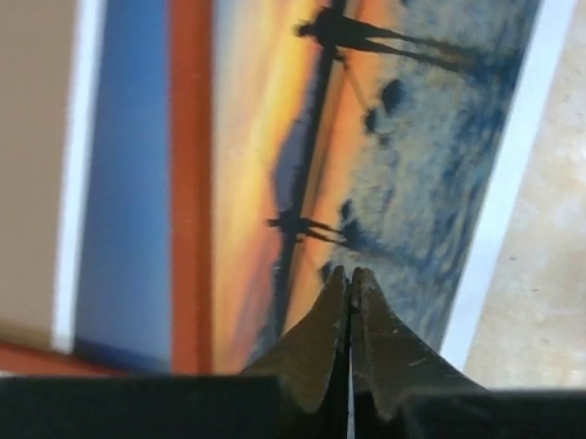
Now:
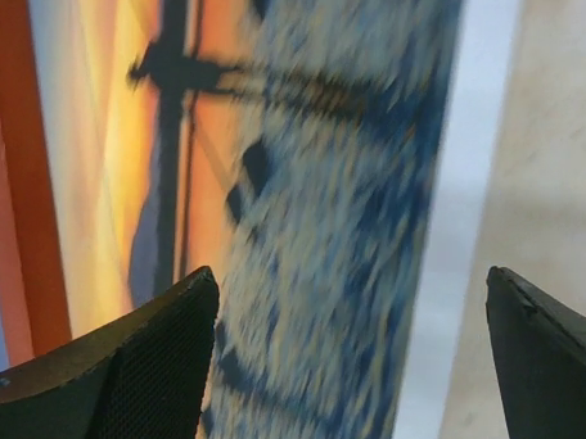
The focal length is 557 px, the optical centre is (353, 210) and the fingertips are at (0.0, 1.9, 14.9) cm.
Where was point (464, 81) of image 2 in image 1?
[534, 53]
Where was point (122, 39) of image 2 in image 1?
[296, 7]
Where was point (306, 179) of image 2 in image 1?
[425, 106]
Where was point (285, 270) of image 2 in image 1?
[402, 164]
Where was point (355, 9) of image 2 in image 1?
[472, 5]
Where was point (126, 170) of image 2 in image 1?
[283, 95]
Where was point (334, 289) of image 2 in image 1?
[435, 175]
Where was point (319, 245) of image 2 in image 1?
[429, 148]
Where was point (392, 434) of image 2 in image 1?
[464, 267]
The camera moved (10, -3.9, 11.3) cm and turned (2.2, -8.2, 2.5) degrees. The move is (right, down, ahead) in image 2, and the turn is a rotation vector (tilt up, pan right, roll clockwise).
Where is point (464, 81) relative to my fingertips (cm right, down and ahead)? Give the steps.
Match in image 1: (534, 53)
Lens distortion: small
With the camera's turn undone = (534, 53) rotated by (-2.2, 8.2, -2.5) degrees = (617, 58)
Shift in x = 617 - 464 = 153 px
Pixels from centre = 617 - 353 = 264 px
Depth = (focal length · move right - pixels from centre · move ahead) / shift = (557 · 10 - 264 · 11.3) / 153 = (5570 - 2983.2) / 153 = 2586.8 / 153 = 16.9 cm
Right of the camera = (x - centre x) · depth / focal length = (464 - 353) · 16.9 / 557 = 3.4 cm
Down from the camera = (y - centre y) · depth / focal length = (81 - 210) · 16.9 / 557 = -3.9 cm
Offset = (right, down, depth) - fingertips = (3.4, -3.9, 16.9) - (0.0, 1.9, 14.9) = (3.4, -5.8, 2.0) cm
Between the fingers? no
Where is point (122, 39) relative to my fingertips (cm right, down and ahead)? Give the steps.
Match in image 1: (296, 7)
Lens distortion: small
With the camera's turn undone = (296, 7) rotated by (-2.2, 8.2, -2.5) degrees = (368, 33)
Shift in x = 368 - 122 = 246 px
Pixels from centre = 368 - 353 = 15 px
Depth = (focal length · move right - pixels from centre · move ahead) / shift = (557 · 10 - 15 · 11.3) / 246 = (5570 - 169.5) / 246 = 5400.5 / 246 = 22.0 cm
Right of the camera = (x - centre x) · depth / focal length = (122 - 353) · 22.0 / 557 = -9.1 cm
Down from the camera = (y - centre y) · depth / focal length = (39 - 210) · 22.0 / 557 = -6.8 cm
Offset = (right, down, depth) - fingertips = (-9.1, -6.8, 22.0) - (0.0, 1.9, 14.9) = (-9.1, -8.7, 7.1) cm
Between the fingers? no
